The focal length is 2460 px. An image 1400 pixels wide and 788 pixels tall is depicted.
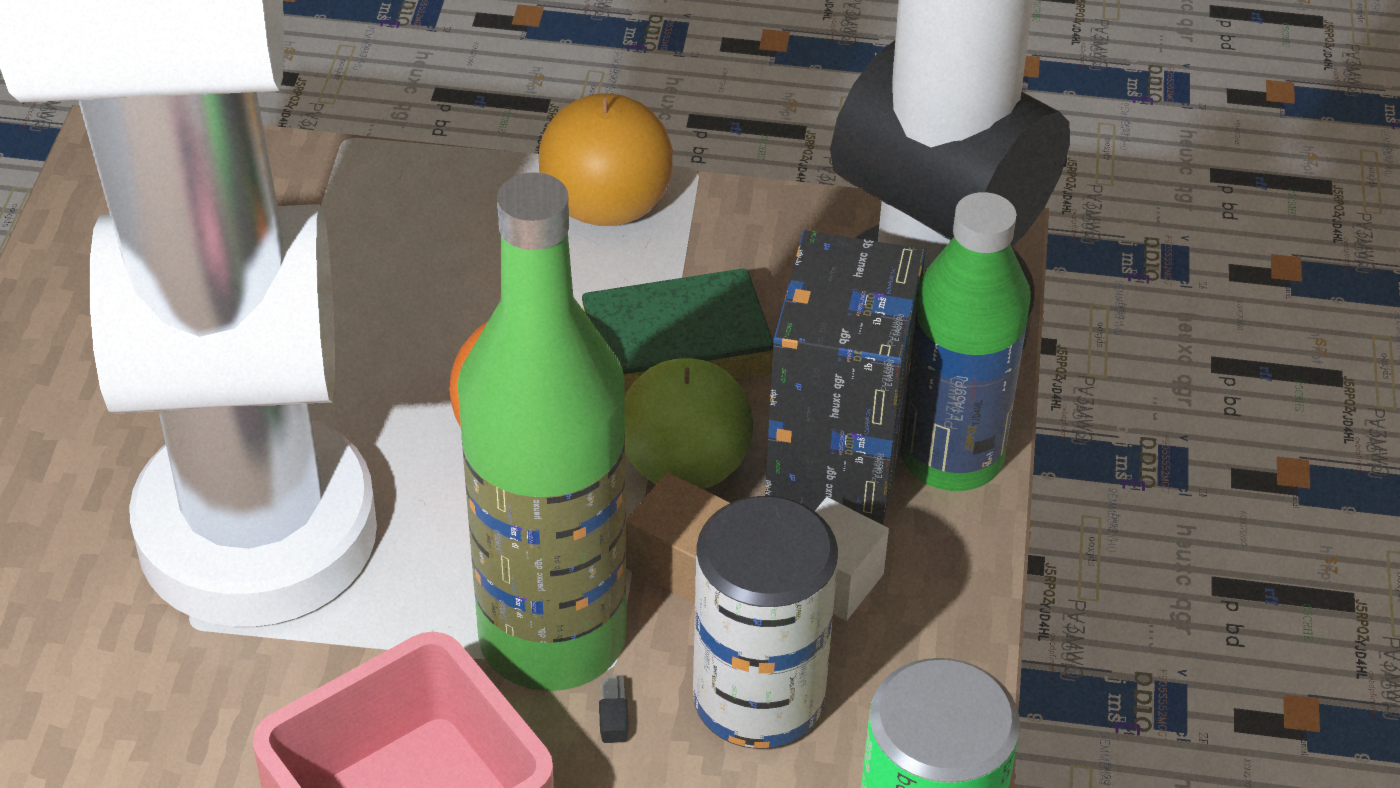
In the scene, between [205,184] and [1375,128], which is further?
[1375,128]

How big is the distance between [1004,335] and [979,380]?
3.2 centimetres

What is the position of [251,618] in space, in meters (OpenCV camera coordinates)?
(-0.227, 0.114, 1.246)

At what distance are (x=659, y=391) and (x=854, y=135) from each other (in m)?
0.170

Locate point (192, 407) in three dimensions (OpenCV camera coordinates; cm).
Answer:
(-24.0, 0.6, 116.2)

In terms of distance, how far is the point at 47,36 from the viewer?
94.1cm

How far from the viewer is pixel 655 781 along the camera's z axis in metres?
1.197

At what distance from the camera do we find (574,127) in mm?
1417

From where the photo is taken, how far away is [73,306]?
55.49 inches

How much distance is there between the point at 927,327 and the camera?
1.253 m

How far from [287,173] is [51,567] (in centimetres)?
31.8

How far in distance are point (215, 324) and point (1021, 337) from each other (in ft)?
1.344

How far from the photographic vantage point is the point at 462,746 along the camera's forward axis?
1.205 metres

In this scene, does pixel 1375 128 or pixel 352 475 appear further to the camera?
pixel 1375 128

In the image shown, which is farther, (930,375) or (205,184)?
(930,375)

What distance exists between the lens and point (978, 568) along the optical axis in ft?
4.233

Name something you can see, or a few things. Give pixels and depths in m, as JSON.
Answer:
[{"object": "plug", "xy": [613, 710], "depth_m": 1.211}]

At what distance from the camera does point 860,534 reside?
1256 mm
